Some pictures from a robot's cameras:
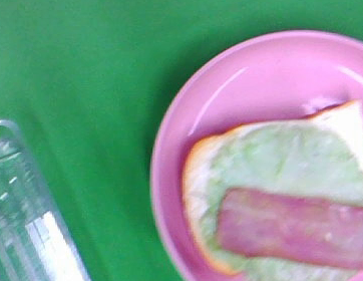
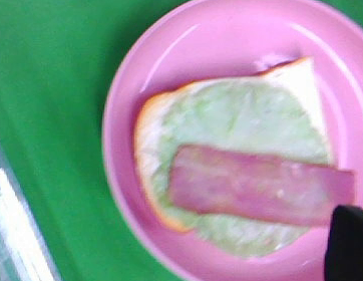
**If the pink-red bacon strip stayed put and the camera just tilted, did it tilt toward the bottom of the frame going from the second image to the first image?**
no

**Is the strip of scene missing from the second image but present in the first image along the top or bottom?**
top

